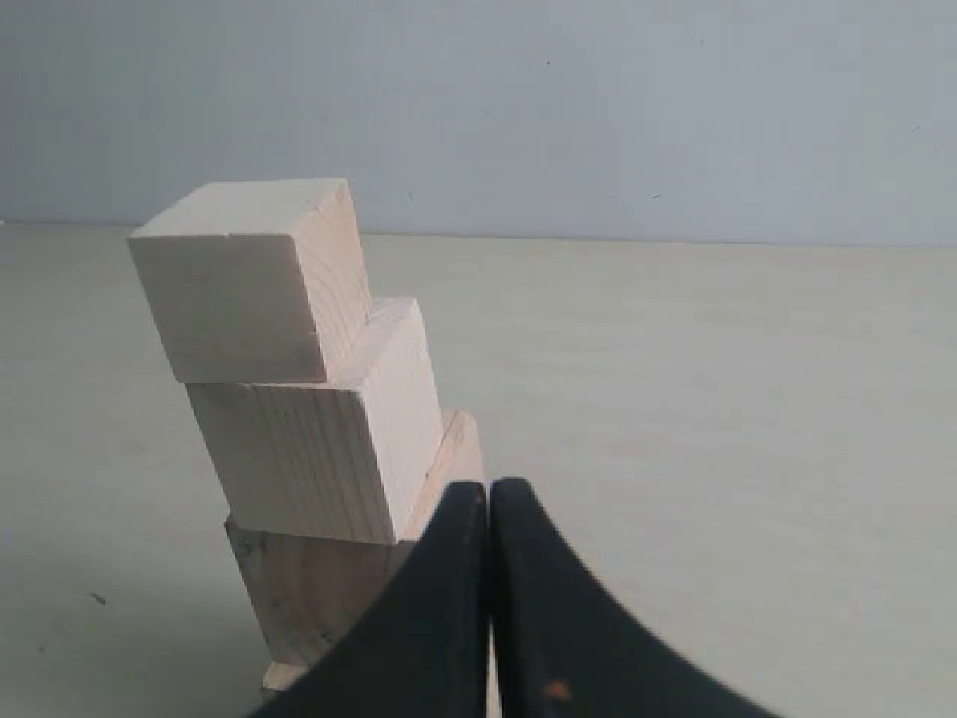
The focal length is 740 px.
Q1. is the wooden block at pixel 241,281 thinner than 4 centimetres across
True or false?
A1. False

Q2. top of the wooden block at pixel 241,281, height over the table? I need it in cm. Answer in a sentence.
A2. It reaches 23.2 centimetres.

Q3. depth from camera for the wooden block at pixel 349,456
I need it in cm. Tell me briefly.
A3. Approximately 18.2 centimetres.

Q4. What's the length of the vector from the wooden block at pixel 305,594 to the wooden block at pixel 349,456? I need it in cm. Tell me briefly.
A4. 6.2 centimetres or so.

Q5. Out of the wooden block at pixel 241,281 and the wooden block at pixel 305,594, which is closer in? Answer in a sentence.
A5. It's the wooden block at pixel 241,281.

